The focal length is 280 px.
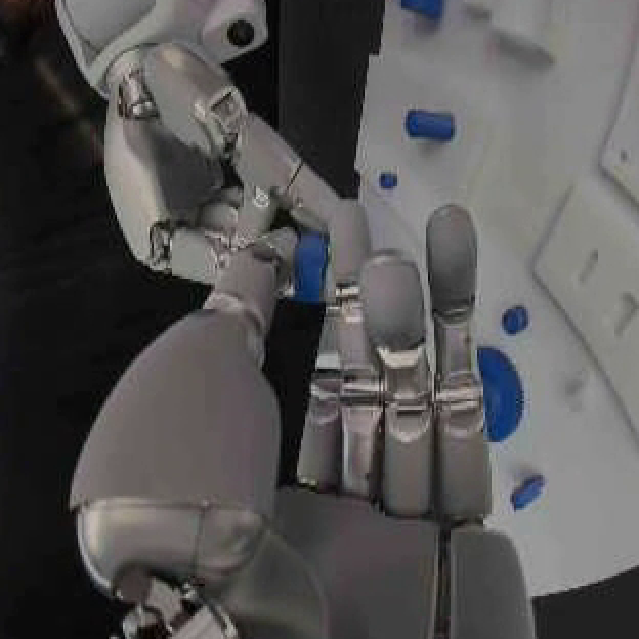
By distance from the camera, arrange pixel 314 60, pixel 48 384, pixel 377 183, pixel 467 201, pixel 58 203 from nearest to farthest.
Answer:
pixel 467 201 < pixel 377 183 < pixel 314 60 < pixel 48 384 < pixel 58 203

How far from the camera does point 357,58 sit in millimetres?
284

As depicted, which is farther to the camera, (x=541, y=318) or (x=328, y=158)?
(x=328, y=158)

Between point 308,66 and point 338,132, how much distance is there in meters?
0.136

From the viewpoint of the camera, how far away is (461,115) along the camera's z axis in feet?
0.560

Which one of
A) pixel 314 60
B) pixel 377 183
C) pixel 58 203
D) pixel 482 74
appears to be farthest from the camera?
pixel 58 203

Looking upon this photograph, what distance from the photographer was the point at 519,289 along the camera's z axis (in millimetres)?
171

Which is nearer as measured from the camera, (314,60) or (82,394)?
(314,60)

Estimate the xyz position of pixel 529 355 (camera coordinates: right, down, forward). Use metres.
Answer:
(0.152, 0.019, 0.170)

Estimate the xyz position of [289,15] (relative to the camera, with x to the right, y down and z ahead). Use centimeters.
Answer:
(-4.3, -45.6, 40.5)

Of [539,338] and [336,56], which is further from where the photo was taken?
[336,56]

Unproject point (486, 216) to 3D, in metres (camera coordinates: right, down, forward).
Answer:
(0.126, -0.062, 0.186)

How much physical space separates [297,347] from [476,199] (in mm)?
596

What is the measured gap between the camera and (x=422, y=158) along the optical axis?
0.218 m

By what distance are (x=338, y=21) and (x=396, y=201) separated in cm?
22.7

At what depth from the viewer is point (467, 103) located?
0.534 feet

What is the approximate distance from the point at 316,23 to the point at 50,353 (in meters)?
0.981

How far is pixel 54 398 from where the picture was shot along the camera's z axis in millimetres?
547

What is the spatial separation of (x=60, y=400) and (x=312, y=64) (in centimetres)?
88.8

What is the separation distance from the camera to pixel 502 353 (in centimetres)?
19.0

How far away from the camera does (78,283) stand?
0.753 metres

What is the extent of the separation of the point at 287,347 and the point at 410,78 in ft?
1.987

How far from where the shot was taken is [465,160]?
7.06 inches
